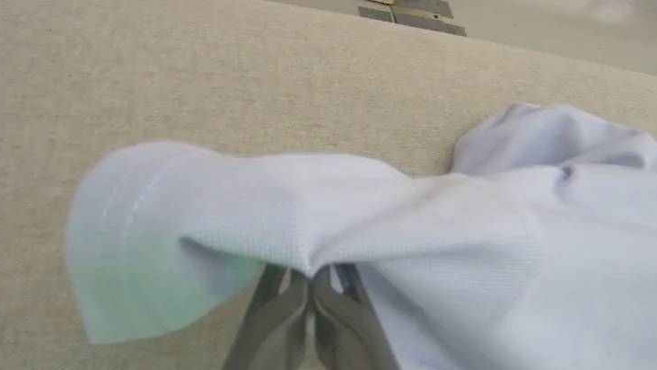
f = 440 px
> Is the surface at (463,123) less than 100 millimetres out from the lens?
No
> Is the surface at (144,63) at a shallower depth than the surface at (47,282)?
No
> For this image, determine the depth of the surface at (29,166). Report lengths in mm. Roughly is fine. Write numbers in words.
One hundred seventy-eight millimetres
> Camera-wise, the surface at (178,363) or the surface at (417,16), which is closer?
The surface at (178,363)
> Taking depth into account, what's the distance between the surface at (29,166) and the surface at (144,63) in mm? Roughly is fine. Write numbers in words.
Seventy-nine millimetres
> Need depth of the surface at (578,352) from the camera. Report lengths in mm. Roughly is fine. Write numbers in words.
One hundred seventy-two millimetres
